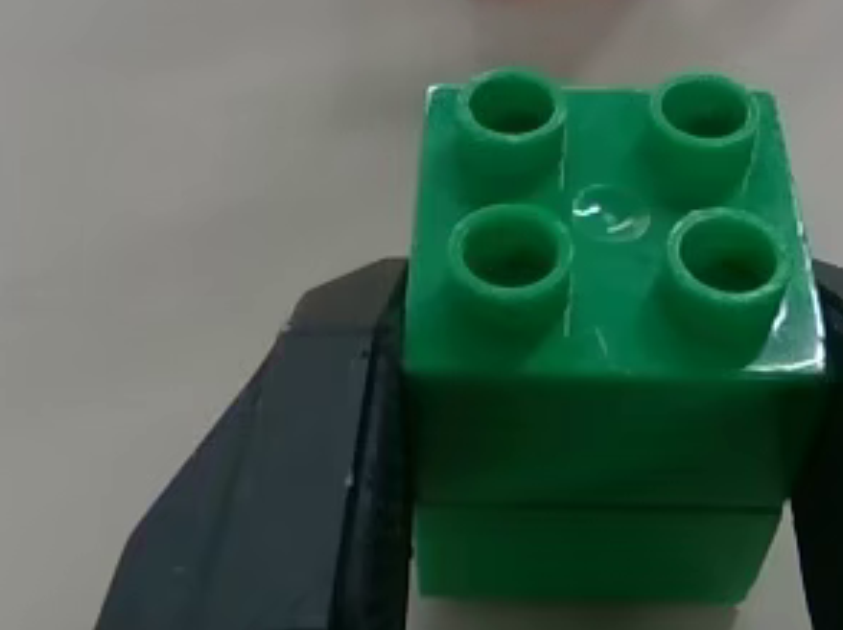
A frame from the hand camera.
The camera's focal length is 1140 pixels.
In the real world, how wide is the small green plastic studded block near (614, 315)?
Answer: 3.0 centimetres
